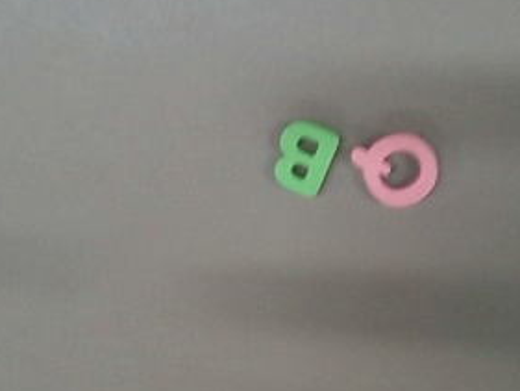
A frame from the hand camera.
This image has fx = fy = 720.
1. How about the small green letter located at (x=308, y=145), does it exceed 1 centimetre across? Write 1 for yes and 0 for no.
1
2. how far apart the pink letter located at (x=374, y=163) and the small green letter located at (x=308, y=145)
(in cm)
3.1
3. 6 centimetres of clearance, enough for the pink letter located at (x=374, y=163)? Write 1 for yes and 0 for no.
1
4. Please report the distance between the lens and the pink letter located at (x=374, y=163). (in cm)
31.8
